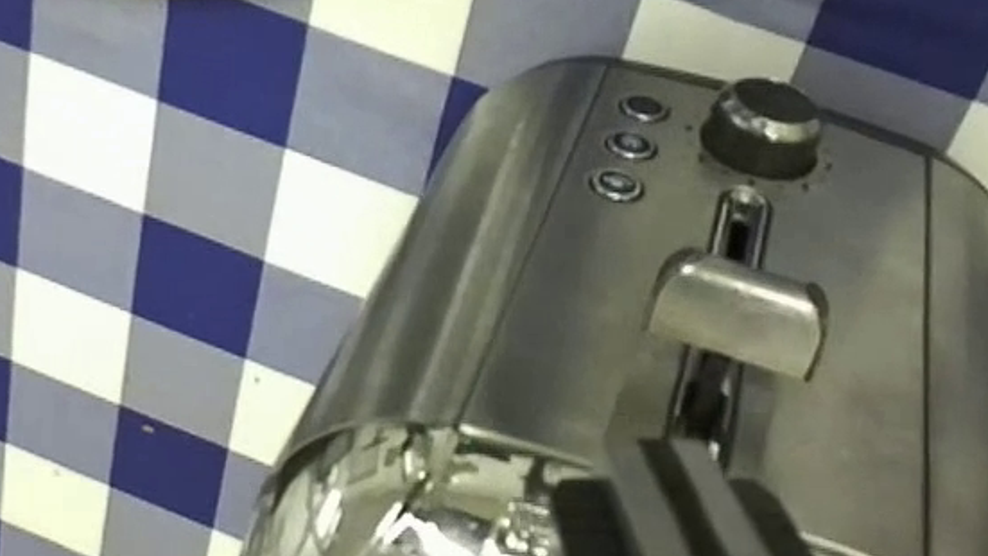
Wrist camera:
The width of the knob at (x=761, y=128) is 1.0 inches.
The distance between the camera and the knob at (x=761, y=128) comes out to 11.8 inches.
